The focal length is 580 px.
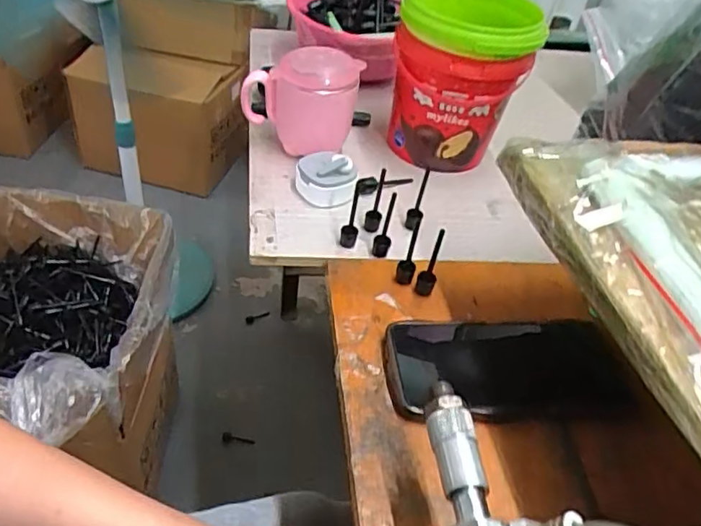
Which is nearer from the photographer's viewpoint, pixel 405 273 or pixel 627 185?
pixel 627 185

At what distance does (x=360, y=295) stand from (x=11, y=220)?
74.0 centimetres

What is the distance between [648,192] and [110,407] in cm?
64.4

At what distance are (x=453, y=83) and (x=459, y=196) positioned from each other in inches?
4.59

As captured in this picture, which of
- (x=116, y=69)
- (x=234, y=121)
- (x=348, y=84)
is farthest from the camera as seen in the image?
(x=234, y=121)

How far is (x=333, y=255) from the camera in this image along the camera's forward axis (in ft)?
1.611

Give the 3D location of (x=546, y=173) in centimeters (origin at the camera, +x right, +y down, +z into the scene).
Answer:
(12.2, -5.6, 36.9)

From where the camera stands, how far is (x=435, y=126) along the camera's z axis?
56.7 cm

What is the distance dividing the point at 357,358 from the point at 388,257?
0.116 m

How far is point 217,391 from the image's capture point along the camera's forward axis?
121.3 cm

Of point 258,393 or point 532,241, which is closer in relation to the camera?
point 532,241

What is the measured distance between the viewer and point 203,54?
1.574 meters

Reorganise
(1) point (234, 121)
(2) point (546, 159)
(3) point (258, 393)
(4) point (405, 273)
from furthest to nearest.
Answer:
(1) point (234, 121), (3) point (258, 393), (4) point (405, 273), (2) point (546, 159)

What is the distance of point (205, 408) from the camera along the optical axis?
3.885ft

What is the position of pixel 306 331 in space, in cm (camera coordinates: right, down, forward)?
(-10.2, 15.7, 132.3)

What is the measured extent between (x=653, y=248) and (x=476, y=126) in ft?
0.963

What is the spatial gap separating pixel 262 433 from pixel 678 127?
0.896 metres

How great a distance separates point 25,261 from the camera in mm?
890

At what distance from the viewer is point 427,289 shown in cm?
46.1

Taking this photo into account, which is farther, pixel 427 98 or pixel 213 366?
pixel 213 366

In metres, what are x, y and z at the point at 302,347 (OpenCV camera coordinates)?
(-0.107, 0.188, 1.282)

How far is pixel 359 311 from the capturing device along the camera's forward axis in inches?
17.61

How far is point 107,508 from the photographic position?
1.196 ft
